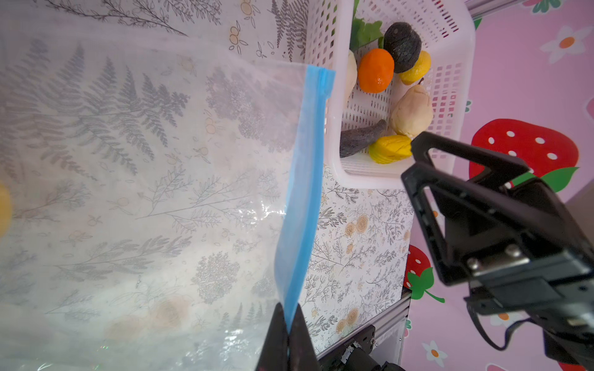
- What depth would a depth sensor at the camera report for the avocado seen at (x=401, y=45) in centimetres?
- Approx. 33.0 cm
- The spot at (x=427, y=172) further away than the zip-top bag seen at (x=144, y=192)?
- No
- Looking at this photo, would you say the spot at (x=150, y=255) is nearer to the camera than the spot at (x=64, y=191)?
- No
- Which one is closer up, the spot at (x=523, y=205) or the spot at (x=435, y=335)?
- The spot at (x=523, y=205)
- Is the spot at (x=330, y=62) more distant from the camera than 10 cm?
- Yes
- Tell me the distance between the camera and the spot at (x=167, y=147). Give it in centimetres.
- Approx. 21.1 cm
